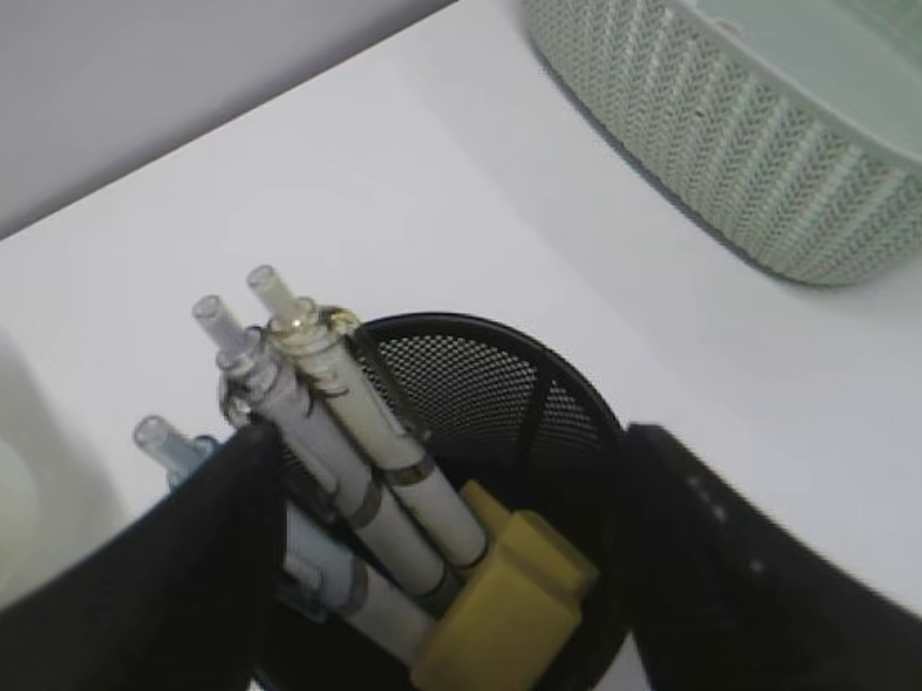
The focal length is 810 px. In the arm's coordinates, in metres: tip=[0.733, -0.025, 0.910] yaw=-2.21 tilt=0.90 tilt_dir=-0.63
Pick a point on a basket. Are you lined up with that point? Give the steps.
Basket: pixel (790, 103)
Where the gripper would land if it went straight down: (447, 566)
Offset right in the image ≈ 0.092 m
Offset up in the image ≈ 0.117 m
Image right, in the arm's axes = (cos(yaw), sin(yaw)) = (cos(-2.21), sin(-2.21)) = (-0.597, -0.803)
Image up, in the arm's axes = (-sin(yaw), cos(yaw)) = (0.803, -0.597)
Move = offset right × image right + offset up × image up = 0.092 × (-0.597, -0.803) + 0.117 × (0.803, -0.597) = (0.039, -0.144) m
Target = tip + move = (0.733, -0.025) + (0.039, -0.144) = (0.772, -0.169) m
Distance to move = √(0.039² + (-0.144)²) = 0.149 m
Lined up (within 0.02 m)? 0.149 ≥ 0.02, so no
